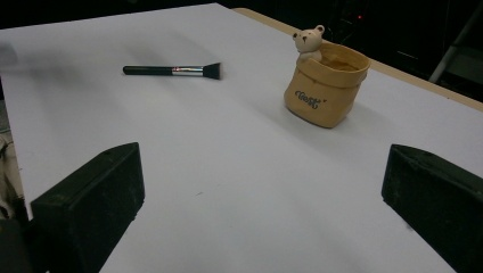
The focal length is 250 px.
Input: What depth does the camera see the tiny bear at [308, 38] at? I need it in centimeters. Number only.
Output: 25.6
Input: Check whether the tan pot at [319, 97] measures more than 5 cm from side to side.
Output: Yes.
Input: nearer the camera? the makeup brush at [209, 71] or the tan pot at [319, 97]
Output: tan pot
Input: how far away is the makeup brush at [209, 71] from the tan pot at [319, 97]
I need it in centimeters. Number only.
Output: 17.3
